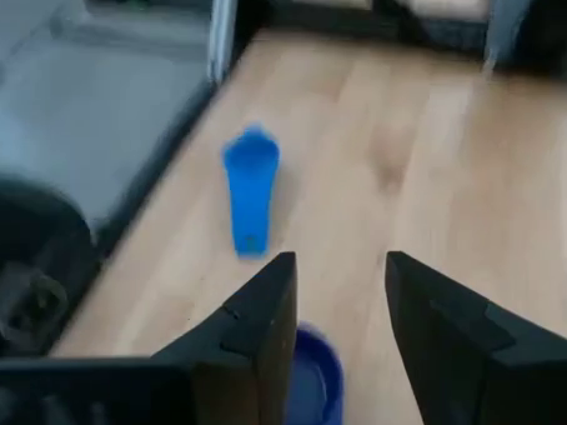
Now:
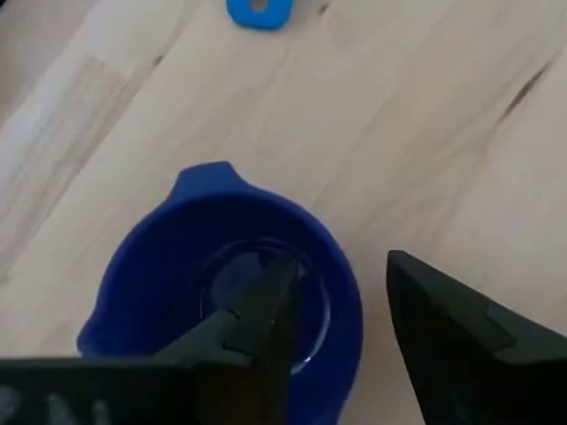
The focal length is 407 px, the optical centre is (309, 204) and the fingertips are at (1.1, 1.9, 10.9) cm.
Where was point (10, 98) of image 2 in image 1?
[116, 321]
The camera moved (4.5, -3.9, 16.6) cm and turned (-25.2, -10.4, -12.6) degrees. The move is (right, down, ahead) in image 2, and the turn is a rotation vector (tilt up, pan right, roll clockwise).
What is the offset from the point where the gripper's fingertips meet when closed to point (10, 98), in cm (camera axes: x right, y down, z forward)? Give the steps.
Same point in image 1: (116, 321)
Lens distortion: small
With the camera's turn undone = (116, 321) rotated by (25.2, 10.4, 12.6) degrees = (202, 104)
Shift in x = 202 - 10 = 192 px
Pixels from centre = 202 - 309 = -107 px
Depth = (focal length × move right - pixels from centre × move ahead) / shift = (407 × 4.5 - (-107) × 16.6) / 192 = (1831.5 - (-1776.2)) / 192 = 3607.7 / 192 = 18.8 cm
Right of the camera ≈ -14.0 cm
Down from the camera ≈ -5.0 cm
From the fingertips = (right, down, depth) - fingertips = (-14.0, -5.0, 18.8) - (1.1, 1.9, 10.9) = (-15.1, -6.9, 7.9) cm
Would closing now pinch that exact spot? no
